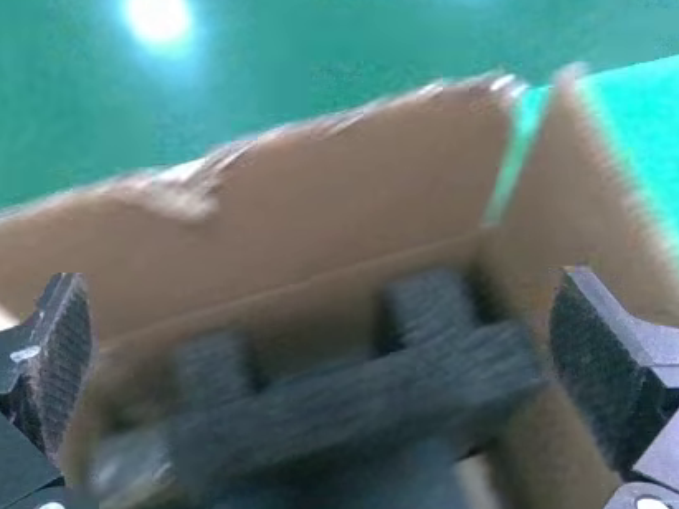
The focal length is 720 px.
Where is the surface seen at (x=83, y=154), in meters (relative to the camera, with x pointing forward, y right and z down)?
(0.476, -0.175, -0.068)

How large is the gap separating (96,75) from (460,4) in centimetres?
26.7

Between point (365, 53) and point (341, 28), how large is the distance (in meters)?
0.027

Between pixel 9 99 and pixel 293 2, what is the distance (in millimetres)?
216

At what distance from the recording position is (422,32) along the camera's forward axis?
1.707 feet

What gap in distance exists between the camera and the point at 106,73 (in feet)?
1.636

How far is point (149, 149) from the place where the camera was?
18.85 inches

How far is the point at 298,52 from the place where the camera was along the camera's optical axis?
1.676 ft

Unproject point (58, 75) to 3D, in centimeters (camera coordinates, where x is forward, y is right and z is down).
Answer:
(49.6, -20.1, -12.8)

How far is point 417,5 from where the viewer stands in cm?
52.8

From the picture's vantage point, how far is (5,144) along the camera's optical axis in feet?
1.560

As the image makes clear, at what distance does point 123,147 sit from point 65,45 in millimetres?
98

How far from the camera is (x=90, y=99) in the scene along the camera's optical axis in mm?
490

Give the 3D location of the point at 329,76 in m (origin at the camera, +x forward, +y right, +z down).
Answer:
(0.505, -0.008, -0.124)

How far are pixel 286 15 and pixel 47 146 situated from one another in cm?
19.5

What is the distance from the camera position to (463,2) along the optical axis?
0.531 meters

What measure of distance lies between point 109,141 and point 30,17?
4.94 inches

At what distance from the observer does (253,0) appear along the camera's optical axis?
20.64 inches
